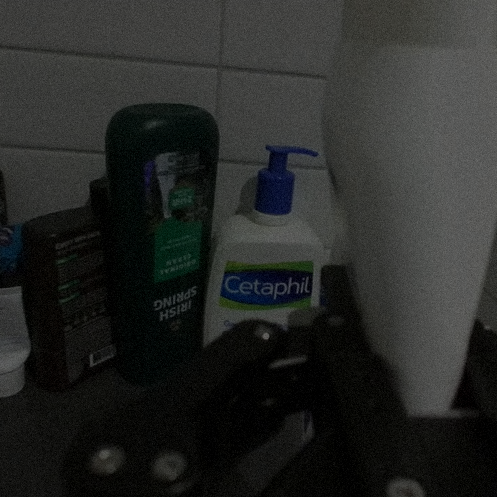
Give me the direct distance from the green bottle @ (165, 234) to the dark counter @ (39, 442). 6.9 inches
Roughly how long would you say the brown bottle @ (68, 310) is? 5.7 inches
